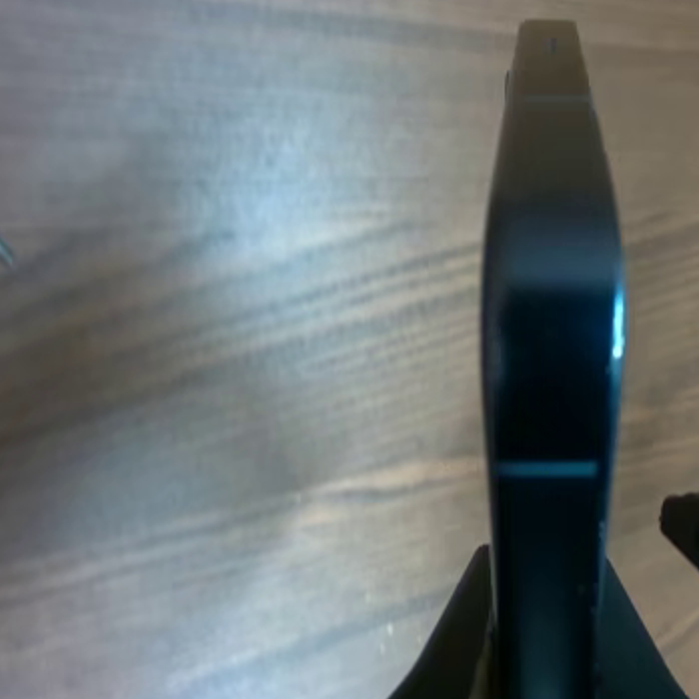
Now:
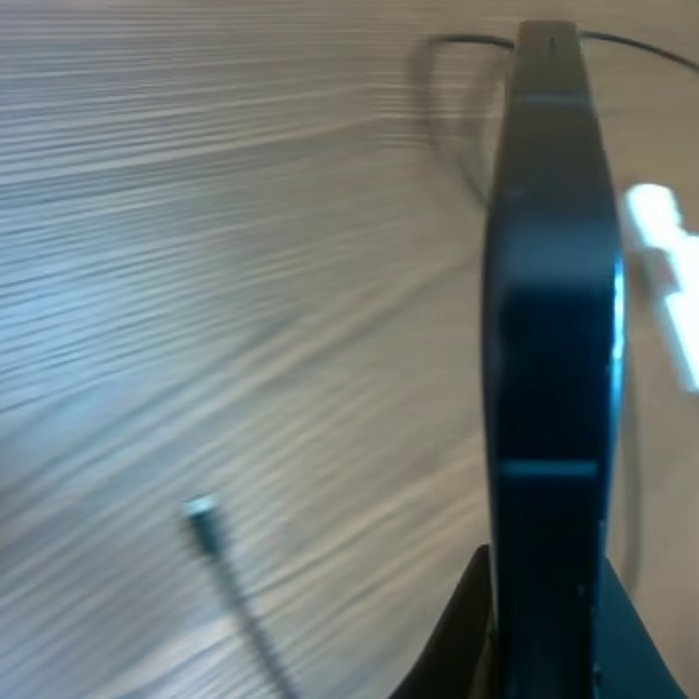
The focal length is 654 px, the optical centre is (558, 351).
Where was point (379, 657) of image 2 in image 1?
hidden
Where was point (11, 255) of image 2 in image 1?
[402, 86]
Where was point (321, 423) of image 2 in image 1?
hidden
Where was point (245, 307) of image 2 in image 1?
hidden
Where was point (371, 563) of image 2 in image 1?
hidden
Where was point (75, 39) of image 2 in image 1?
out of view
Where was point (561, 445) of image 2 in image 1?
on the gripper
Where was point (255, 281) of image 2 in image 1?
hidden
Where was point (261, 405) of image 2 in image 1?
hidden
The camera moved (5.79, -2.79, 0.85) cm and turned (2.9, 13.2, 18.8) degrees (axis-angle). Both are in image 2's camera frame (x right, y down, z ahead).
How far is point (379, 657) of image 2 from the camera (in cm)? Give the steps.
Match in image 1: hidden, so can't triangulate
Depth by eye ≈ 36.9 cm
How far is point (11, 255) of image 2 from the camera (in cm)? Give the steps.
Match in image 1: (402, 86)
Lens distortion: too large to triangulate
Depth by eye ≈ 27.4 cm
